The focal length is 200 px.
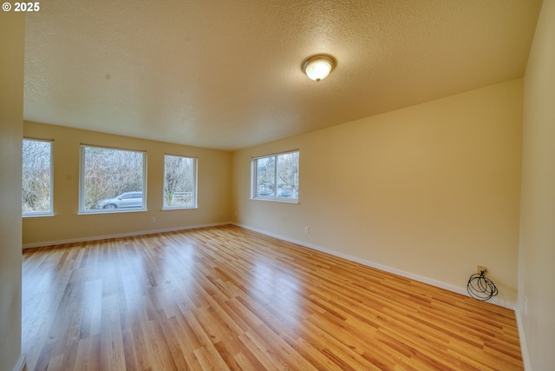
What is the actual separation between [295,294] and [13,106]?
2698 millimetres

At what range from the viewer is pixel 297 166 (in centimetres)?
452

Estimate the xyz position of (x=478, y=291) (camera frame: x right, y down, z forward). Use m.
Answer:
(2.25, 1.19, 2.27)

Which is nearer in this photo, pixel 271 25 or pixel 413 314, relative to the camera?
pixel 271 25

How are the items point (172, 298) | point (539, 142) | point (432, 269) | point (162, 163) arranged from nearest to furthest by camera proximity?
1. point (539, 142)
2. point (172, 298)
3. point (432, 269)
4. point (162, 163)

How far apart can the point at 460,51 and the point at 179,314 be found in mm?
3392

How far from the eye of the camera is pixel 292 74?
205 cm

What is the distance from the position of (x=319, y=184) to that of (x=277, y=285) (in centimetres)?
206

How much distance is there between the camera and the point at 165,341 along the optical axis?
1.58m

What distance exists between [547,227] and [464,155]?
5.11ft

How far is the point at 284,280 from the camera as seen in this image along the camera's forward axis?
2654 mm

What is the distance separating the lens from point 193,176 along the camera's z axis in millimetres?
5840

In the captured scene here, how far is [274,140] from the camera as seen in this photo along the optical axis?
16.1 ft

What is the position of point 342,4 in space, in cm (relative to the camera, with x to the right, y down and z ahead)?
(41, -114, 128)

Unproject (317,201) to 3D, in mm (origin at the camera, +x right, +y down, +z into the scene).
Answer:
(789, 305, 3957)

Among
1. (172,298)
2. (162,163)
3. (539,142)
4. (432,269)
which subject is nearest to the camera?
(539,142)

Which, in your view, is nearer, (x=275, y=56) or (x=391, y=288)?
(x=275, y=56)

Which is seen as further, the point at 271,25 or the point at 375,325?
the point at 375,325

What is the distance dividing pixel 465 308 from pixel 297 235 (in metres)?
2.75

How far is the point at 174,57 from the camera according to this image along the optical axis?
181 centimetres

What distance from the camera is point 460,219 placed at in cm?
240

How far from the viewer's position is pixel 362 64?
1.88 meters

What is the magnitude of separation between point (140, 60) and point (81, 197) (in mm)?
3959
